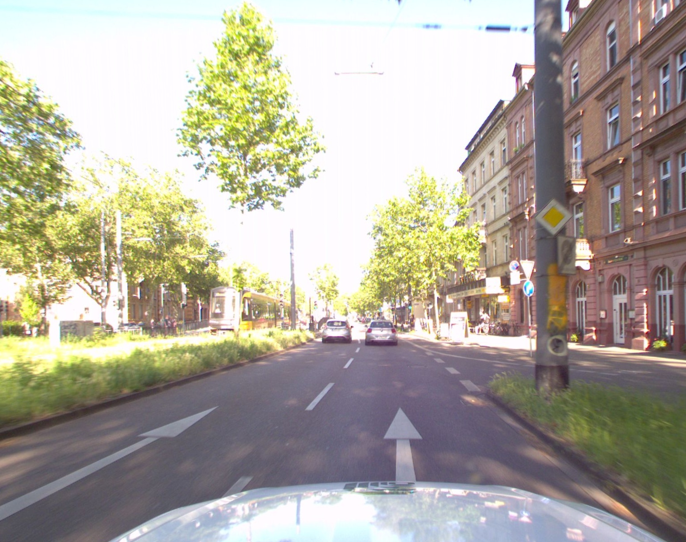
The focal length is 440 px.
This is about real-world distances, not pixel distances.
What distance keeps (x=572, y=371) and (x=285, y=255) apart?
2254 cm

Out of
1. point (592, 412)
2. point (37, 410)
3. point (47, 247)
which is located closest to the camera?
point (592, 412)

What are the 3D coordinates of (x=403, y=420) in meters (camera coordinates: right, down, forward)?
(0.91, 2.23, 6.32)

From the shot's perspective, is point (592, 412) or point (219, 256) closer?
point (592, 412)

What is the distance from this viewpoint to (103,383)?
7.85 m

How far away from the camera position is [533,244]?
1077 inches

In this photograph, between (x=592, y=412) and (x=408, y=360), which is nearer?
(x=592, y=412)

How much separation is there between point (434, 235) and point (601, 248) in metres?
10.9

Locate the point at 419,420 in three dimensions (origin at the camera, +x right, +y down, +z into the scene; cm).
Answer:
(115, 221, 624)

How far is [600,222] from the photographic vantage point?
805 inches

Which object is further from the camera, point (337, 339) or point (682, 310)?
point (337, 339)

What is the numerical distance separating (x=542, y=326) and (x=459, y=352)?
400 inches

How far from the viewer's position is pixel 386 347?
21983 mm

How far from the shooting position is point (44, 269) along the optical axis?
45.9 meters

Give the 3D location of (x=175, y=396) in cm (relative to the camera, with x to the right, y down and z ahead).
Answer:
(-319, 240, 843)

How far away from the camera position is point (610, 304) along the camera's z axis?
19.7 m

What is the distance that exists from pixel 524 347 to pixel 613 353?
482 centimetres

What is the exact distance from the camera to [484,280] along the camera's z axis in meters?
31.9

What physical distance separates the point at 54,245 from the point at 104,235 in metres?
10.7

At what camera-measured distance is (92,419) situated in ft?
21.8

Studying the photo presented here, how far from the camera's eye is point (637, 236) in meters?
17.5

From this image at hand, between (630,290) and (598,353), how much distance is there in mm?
3764

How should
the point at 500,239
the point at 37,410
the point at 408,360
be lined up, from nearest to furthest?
1. the point at 37,410
2. the point at 408,360
3. the point at 500,239
